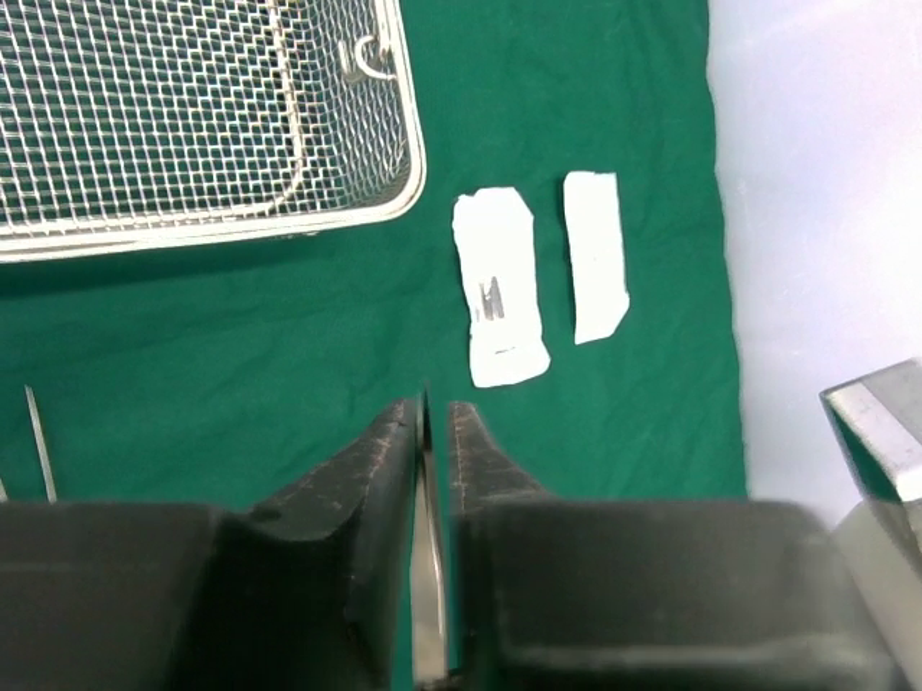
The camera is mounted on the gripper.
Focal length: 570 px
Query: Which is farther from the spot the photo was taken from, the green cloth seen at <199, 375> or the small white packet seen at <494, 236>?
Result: small white packet
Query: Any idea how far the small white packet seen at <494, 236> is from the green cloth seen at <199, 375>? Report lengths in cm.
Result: 18.2
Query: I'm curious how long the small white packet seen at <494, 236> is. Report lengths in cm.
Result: 11.8
